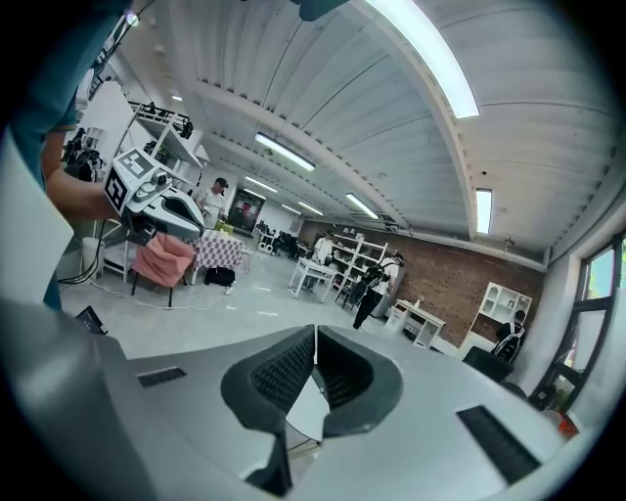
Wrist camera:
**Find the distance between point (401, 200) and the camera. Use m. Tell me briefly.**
Looks like 3.29 m.

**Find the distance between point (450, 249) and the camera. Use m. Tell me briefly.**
Looks like 3.24 m.

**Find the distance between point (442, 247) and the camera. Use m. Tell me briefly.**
Looks like 3.44 m.

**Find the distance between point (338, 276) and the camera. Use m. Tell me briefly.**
Looks like 5.87 m.

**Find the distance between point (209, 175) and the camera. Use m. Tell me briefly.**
Looks like 5.41 m.

